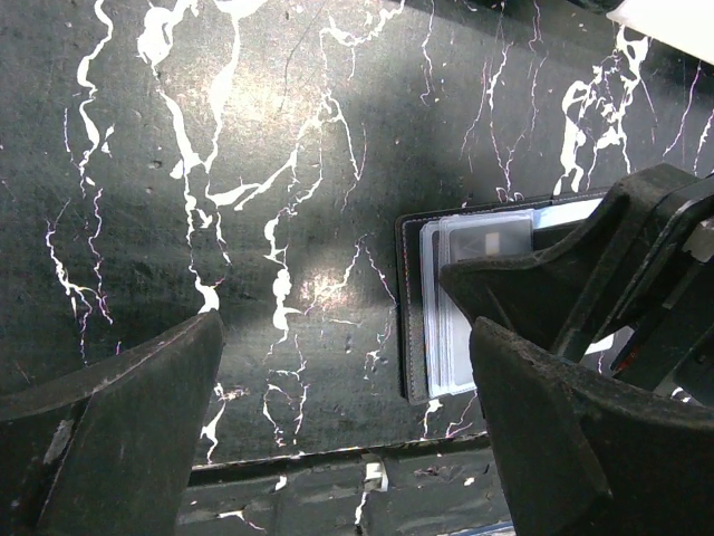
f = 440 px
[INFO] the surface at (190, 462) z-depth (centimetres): 12
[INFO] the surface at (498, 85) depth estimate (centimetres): 22
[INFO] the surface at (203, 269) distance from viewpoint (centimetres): 19
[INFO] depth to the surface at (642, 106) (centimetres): 26
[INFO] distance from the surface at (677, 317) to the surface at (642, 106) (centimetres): 20
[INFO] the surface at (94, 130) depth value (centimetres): 16
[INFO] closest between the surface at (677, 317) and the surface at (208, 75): surface at (677, 317)
